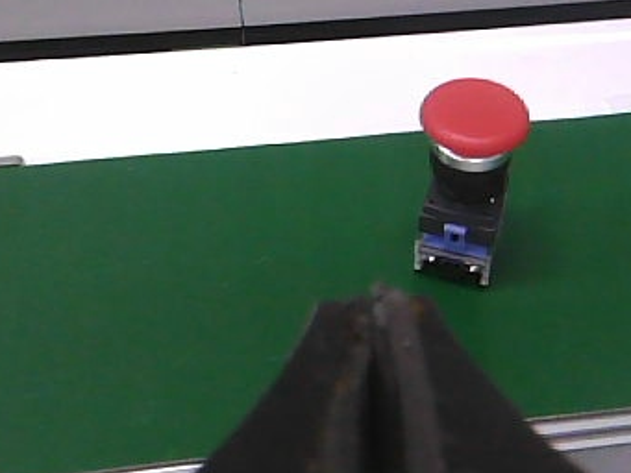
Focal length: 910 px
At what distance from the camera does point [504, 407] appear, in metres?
Close to 0.089 m.
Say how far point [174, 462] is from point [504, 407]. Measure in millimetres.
Looks like 235 mm.
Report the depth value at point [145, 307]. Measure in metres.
Close to 0.351 m.
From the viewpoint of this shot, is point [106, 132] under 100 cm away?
yes
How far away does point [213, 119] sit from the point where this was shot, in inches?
About 20.7 in.
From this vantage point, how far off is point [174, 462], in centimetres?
About 30.8 cm from the camera.
